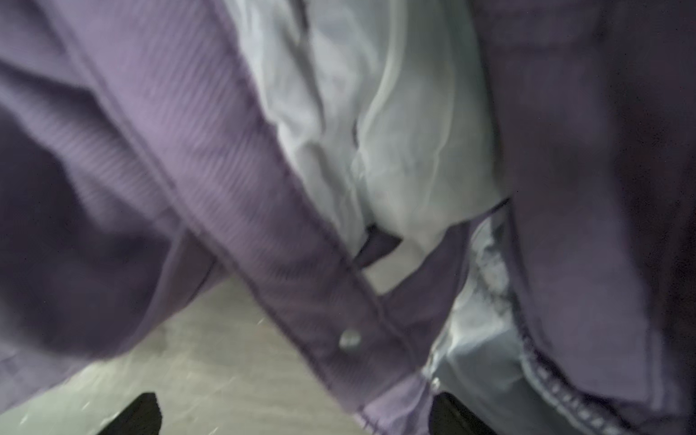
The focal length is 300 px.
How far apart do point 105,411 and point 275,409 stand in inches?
2.54

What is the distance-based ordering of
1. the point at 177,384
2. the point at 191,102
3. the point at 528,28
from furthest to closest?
1. the point at 177,384
2. the point at 528,28
3. the point at 191,102

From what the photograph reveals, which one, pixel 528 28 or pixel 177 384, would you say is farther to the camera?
pixel 177 384

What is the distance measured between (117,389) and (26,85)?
9.3 centimetres

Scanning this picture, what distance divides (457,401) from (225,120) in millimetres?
89

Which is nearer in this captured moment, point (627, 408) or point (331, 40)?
point (331, 40)

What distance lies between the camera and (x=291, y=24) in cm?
6.2

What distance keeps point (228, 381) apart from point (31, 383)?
0.06 metres

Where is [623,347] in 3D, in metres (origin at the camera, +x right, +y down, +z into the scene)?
(0.079, 0.036, 0.101)

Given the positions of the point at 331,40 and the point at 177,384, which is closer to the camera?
the point at 331,40

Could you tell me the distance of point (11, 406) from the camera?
0.07 meters

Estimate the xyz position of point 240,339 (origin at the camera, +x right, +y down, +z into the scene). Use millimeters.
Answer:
(-42, 44, 111)

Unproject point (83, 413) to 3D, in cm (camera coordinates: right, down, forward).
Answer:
(-9.2, 6.4, 9.0)

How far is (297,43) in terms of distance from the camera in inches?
2.51

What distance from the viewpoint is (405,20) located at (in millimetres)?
75

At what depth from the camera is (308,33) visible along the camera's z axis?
65 millimetres

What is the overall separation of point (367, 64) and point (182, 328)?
9.8 cm

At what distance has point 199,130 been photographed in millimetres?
59

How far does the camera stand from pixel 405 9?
0.243 ft

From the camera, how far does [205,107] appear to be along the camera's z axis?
0.190 ft

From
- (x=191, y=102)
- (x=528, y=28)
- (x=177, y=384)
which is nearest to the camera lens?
(x=191, y=102)

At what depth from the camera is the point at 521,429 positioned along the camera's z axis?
142 mm

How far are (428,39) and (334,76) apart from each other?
2.6 cm
